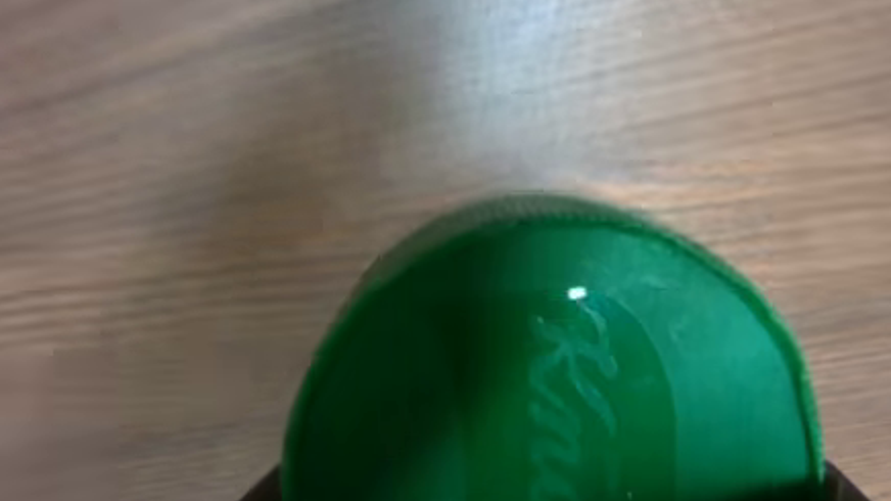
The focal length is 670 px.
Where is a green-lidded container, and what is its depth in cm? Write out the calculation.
Pixel: (554, 459)
Edge pixels: (292, 415), (813, 411)
Size in pixels = √((813 - 292)² + (415 - 411)²) = 521 px
Real size ≈ 5.9 cm
Depth = focal length × real size / size in pixels = 670 × 5.9 / 521 = 7.6 cm
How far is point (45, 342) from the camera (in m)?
0.233
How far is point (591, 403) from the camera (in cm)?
7.3
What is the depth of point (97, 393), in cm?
24.0
